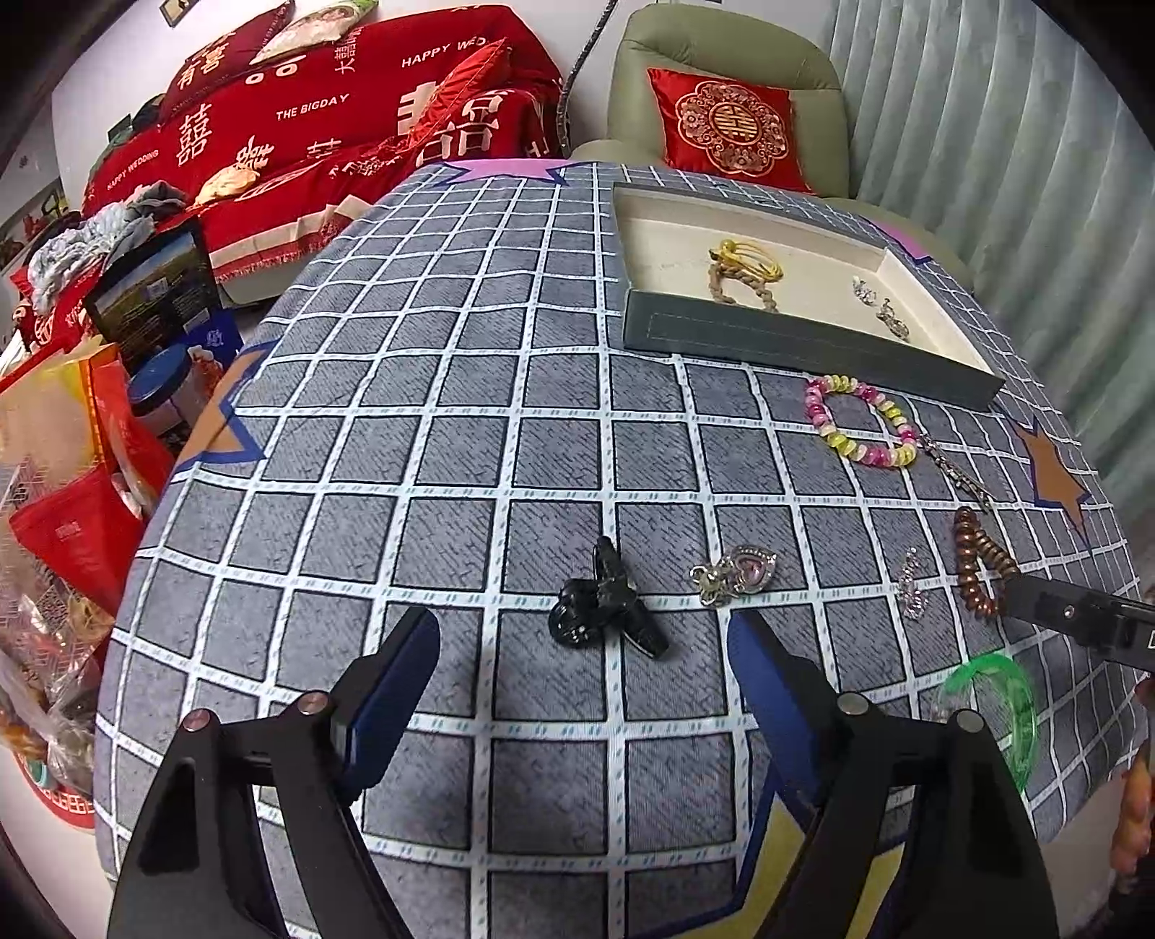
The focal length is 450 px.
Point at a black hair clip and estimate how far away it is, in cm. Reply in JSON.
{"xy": [587, 607], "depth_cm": 13.2}
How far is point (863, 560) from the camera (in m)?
0.160
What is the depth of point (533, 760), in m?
0.115
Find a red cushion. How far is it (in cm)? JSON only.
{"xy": [731, 128], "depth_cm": 80.9}
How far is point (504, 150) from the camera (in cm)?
73.4
